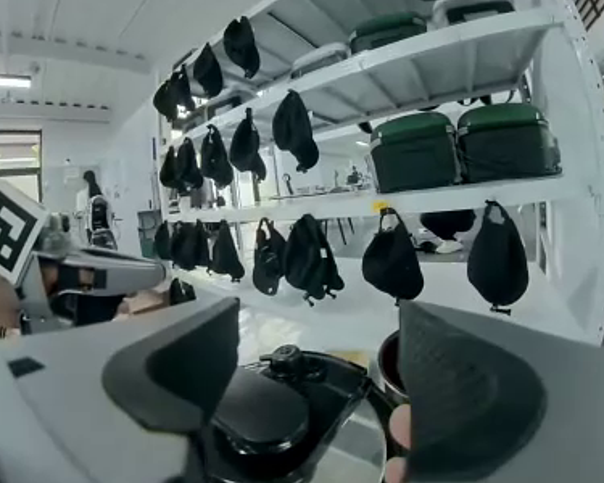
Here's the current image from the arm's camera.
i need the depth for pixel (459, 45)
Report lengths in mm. 410 mm or so.
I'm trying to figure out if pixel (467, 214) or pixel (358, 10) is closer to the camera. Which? It looks like pixel (358, 10) is nearer.
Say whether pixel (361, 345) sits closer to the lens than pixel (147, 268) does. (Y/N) N
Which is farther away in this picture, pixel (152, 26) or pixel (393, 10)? Pixel (152, 26) lies farther out.
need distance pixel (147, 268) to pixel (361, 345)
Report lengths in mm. Around 592 mm, point to point.
